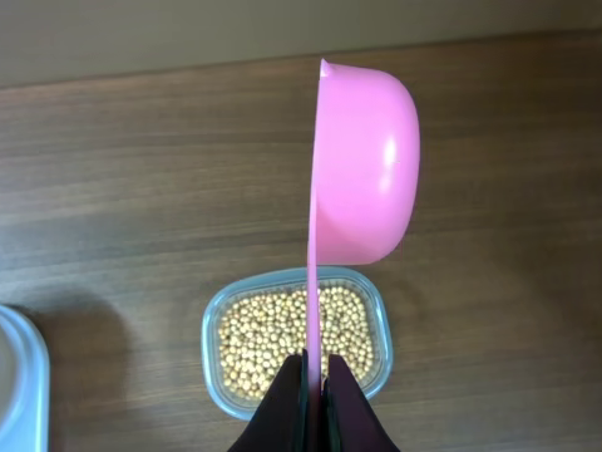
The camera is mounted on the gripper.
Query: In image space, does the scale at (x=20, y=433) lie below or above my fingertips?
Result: below
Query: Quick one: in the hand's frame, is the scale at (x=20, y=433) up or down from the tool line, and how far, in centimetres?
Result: 24.8 centimetres down
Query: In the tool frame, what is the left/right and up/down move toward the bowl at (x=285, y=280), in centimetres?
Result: 2.9 centimetres to the left; 12.5 centimetres down
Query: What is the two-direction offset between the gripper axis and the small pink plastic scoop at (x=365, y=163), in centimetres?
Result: 1.4 centimetres to the right; 4.0 centimetres up
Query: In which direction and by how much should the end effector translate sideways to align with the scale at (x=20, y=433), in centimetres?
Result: 26.5 centimetres to the left
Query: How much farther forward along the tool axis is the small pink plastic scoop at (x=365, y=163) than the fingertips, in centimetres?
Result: 3.8 centimetres
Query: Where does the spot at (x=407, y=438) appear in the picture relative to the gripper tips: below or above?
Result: below
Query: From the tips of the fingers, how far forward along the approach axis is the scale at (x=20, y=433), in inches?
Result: 7.0 inches
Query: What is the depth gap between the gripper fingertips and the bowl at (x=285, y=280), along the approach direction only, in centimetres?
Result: 24.0 centimetres
